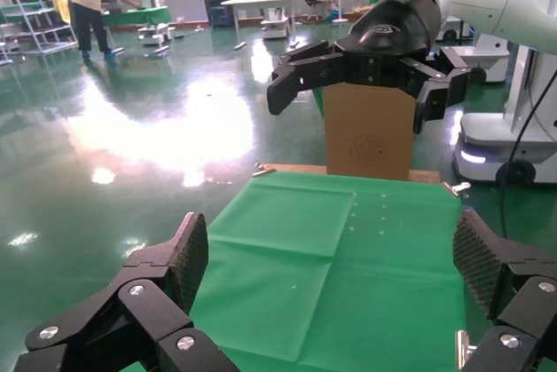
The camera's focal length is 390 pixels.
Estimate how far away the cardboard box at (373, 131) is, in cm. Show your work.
Physical size ≈ 36.2 cm
Edge pixels: (325, 127), (412, 135)
Size in pixels = √((412 - 325)² + (135 - 127)²) = 87 px
Distance = focal length · physical size / size in pixels = 390 · 36.2 / 87 = 162.3 cm
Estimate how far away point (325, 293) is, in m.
0.740
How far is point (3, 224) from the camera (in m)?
2.116
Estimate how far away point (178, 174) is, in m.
2.542
